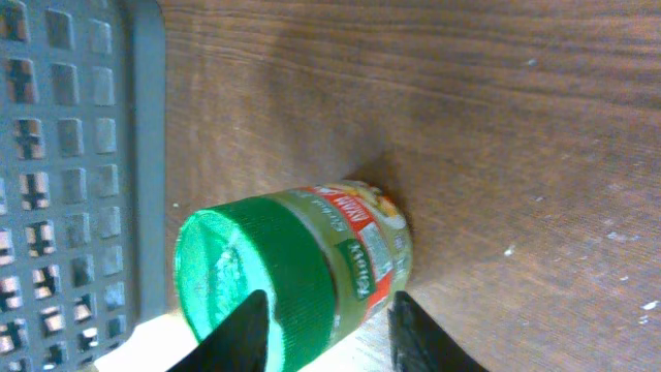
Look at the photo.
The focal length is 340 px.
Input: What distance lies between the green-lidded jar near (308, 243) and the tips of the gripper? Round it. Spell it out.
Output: Two centimetres.
